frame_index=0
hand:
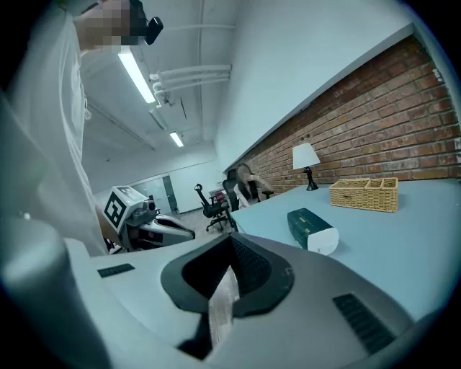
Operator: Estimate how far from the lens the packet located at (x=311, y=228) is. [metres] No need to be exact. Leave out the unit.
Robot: 0.2
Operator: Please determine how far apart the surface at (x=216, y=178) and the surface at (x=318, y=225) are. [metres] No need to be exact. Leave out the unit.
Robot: 5.0
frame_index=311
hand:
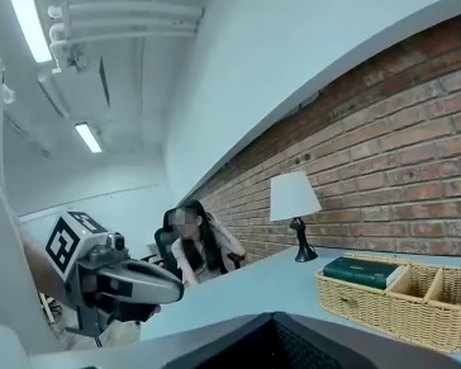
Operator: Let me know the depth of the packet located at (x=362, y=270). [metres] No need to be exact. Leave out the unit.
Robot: 0.3
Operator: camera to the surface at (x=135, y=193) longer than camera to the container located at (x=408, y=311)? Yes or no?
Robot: Yes.
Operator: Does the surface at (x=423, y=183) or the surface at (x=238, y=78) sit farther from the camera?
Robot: surface at (x=238, y=78)
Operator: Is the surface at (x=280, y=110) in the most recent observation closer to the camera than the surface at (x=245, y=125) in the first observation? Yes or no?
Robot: Yes.
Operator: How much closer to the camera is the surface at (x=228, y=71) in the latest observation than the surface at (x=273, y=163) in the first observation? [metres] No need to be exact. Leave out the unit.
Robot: 0.2
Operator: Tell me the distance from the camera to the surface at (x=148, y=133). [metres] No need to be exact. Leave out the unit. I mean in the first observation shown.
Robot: 3.3
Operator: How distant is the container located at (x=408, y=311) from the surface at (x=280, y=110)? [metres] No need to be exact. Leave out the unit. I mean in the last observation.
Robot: 0.9
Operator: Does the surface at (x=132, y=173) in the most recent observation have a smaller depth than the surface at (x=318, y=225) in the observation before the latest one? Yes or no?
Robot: No.
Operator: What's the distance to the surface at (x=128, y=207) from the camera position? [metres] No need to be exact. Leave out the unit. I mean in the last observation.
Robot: 4.6
